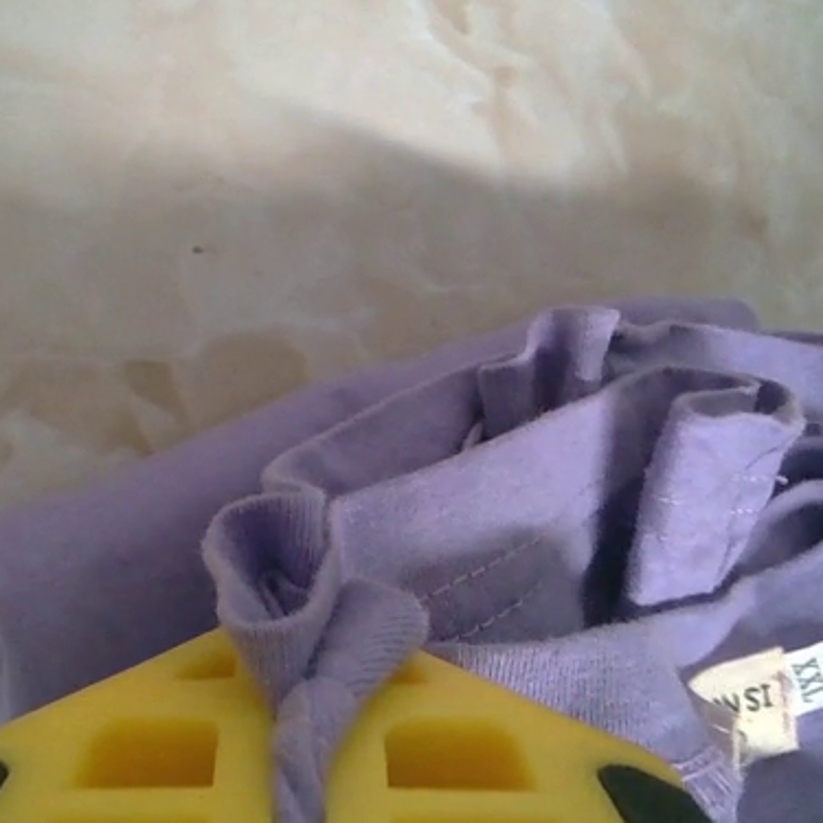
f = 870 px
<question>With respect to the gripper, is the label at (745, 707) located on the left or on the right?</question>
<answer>Right!</answer>
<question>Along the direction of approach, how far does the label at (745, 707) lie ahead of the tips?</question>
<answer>1.1 inches along the approach axis.</answer>
